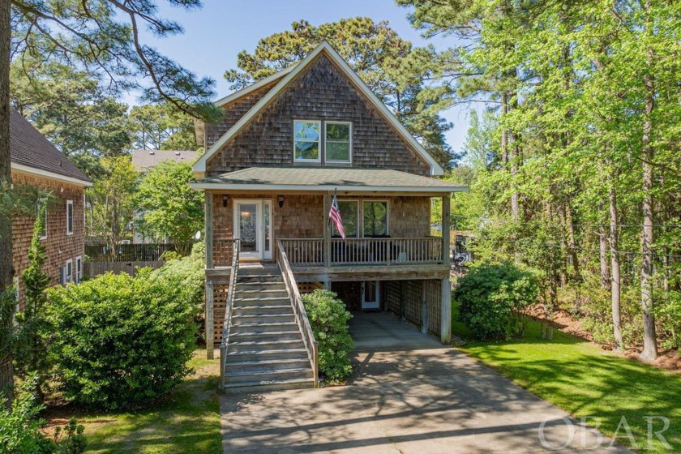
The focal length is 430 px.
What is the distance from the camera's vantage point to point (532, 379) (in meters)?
10.4

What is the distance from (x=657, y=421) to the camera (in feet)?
26.5

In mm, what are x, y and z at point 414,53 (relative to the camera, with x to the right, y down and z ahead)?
(4321, -10082, 25016)

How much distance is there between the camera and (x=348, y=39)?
3244cm

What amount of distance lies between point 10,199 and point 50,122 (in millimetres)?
40889

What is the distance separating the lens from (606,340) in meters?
13.6

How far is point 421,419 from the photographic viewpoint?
8.18m

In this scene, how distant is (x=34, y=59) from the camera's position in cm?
1134

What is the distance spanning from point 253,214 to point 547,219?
1294cm

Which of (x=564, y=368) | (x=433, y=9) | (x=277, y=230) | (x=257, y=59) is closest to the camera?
(x=564, y=368)

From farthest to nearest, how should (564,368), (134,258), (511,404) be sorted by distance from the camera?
1. (134,258)
2. (564,368)
3. (511,404)

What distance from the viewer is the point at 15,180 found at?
1310cm

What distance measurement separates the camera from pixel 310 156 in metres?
15.9

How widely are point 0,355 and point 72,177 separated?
14384 mm

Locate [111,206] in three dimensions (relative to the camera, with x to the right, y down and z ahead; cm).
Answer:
(-1686, -152, 3162)

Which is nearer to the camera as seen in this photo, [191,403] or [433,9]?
[191,403]

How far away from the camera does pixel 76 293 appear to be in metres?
8.63

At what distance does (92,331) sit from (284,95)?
10.2 metres

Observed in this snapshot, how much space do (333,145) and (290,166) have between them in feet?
6.01

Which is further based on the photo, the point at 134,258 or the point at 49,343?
the point at 134,258

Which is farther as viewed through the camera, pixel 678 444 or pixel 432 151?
pixel 432 151

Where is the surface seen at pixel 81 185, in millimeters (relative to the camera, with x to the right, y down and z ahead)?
(-12034, -1940, 19953)

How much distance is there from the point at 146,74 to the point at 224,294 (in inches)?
279
